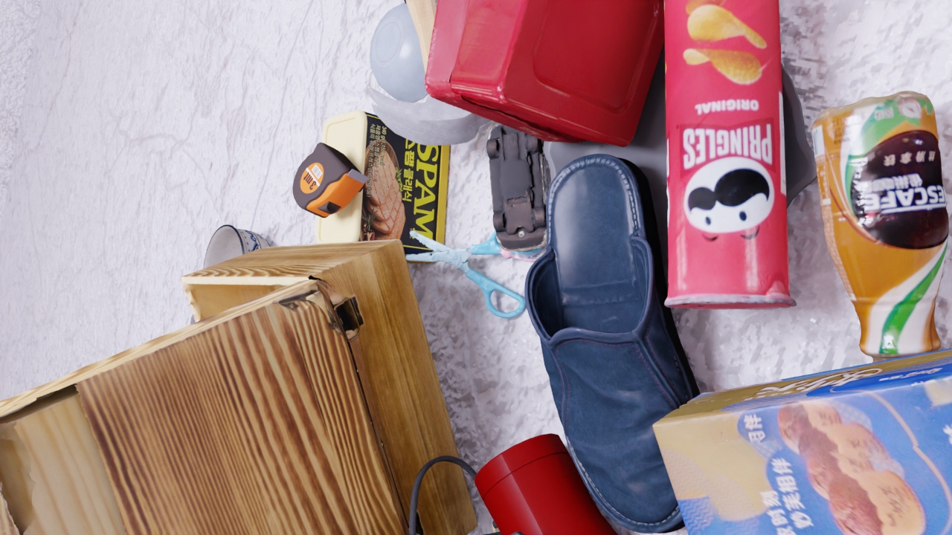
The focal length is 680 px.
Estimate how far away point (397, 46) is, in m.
0.694
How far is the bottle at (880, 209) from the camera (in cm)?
37.7
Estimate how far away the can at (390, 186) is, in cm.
66.4
